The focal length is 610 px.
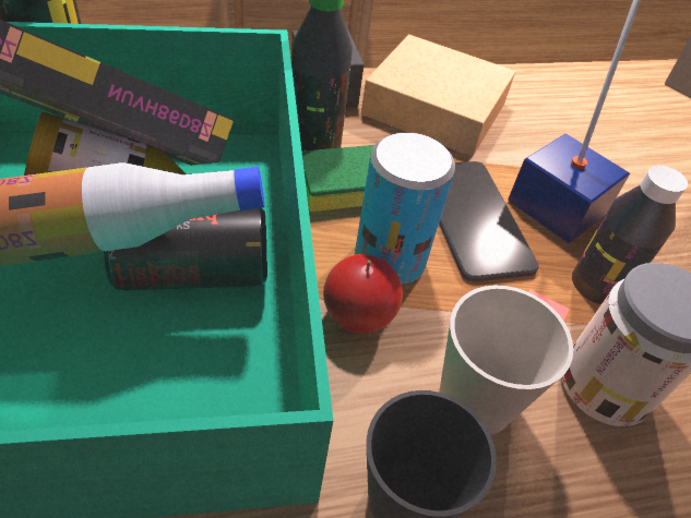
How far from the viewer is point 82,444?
12.03 inches

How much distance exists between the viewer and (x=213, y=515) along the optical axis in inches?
15.66

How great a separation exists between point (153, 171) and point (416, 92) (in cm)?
34.1

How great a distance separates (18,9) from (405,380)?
46.4cm

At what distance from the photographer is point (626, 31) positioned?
51.6 cm

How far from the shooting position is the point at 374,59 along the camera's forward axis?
2.176 m

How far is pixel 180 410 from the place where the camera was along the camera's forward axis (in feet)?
1.444

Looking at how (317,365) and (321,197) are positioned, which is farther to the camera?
(321,197)

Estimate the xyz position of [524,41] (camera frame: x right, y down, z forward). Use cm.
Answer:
(69.4, -84.2, 236.9)

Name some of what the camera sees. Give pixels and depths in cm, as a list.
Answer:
- can (404, 202): 46.1 cm
- cup (427, 458): 42.1 cm
- bottle (321, 74): 55.5 cm
- jar (635, 346): 40.2 cm

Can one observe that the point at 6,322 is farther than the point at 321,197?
No

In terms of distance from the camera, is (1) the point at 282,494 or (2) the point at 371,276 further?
(2) the point at 371,276

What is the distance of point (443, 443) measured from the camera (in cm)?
40.3

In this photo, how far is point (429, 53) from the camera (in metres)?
0.720

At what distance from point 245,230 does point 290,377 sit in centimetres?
11.9

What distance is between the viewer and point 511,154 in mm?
684

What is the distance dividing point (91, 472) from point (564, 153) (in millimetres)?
493

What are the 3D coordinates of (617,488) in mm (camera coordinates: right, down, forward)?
(195, 164, 437)
